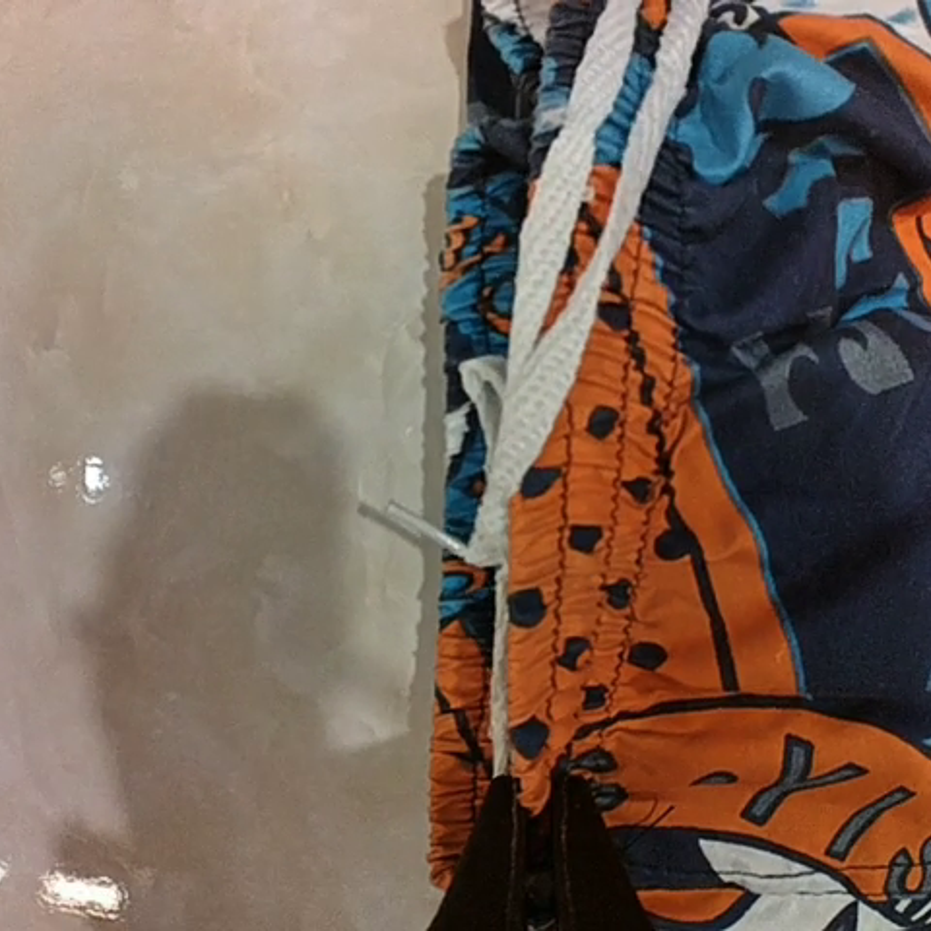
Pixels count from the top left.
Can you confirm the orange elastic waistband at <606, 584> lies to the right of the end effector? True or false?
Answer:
True.
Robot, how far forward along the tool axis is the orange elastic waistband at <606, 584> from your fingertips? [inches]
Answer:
Looks like 0.9 in.
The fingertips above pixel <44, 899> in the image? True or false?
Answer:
True.
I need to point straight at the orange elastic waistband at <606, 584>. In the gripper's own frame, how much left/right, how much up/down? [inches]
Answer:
Move 0.4 in to the right and 1.1 in up.
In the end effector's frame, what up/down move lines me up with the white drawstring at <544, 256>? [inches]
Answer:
In the tool frame, the vertical correction needed to align with the white drawstring at <544, 256> is 3.0 in up.
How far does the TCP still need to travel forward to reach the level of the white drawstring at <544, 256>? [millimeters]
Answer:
30 mm.
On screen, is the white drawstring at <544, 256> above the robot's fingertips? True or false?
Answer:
True.
